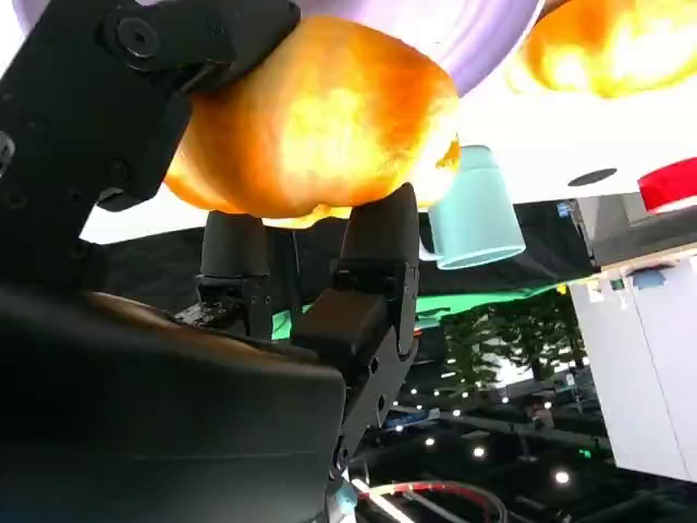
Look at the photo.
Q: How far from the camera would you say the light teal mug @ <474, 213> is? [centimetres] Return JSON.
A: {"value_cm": 35.5}
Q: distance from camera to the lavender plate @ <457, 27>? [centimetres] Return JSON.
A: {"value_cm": 20.3}
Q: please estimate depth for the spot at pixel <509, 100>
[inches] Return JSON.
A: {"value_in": 11.8}
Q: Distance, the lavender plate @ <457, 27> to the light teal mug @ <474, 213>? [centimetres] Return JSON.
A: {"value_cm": 17.5}
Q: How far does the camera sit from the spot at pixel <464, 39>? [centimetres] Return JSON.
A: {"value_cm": 20.8}
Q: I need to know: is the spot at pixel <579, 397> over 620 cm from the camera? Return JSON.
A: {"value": false}
